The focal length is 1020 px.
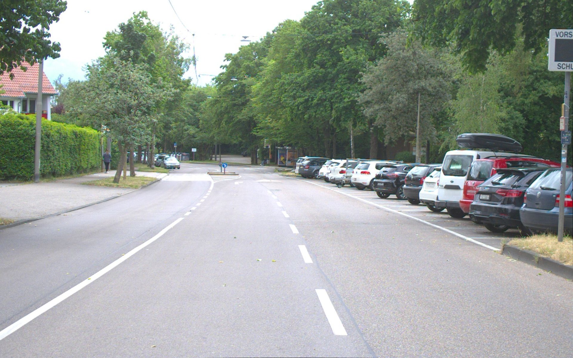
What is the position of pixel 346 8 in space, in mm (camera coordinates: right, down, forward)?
(4337, -11685, 72091)

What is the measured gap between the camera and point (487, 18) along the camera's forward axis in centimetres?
2268

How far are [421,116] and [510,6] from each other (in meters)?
39.6

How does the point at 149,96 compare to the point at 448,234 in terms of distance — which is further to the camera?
the point at 149,96

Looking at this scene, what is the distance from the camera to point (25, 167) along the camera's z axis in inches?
1855

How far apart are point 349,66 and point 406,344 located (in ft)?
207

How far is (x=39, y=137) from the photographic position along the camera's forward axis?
47216 millimetres

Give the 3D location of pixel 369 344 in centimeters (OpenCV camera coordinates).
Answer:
(69, 137, 836)

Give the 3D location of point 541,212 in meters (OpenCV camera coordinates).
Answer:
(4.63, 0.67, 18.43)

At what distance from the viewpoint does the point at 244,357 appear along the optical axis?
25.3 ft

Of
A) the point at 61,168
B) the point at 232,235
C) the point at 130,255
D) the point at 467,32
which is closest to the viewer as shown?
the point at 130,255

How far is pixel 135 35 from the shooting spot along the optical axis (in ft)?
178

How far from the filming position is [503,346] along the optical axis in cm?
827

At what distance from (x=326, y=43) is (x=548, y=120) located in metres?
18.1

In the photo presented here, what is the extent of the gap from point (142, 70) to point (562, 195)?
116 feet

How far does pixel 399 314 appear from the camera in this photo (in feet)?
32.4

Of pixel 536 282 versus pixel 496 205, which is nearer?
pixel 536 282

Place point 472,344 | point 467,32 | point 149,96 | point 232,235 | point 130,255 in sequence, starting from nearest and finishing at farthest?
point 472,344 < point 130,255 < point 232,235 < point 467,32 < point 149,96

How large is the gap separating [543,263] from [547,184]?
5.04 m

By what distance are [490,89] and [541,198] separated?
2706cm

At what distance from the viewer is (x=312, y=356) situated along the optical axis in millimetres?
7726

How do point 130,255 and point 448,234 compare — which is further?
point 448,234

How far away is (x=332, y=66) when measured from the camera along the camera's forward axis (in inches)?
3020
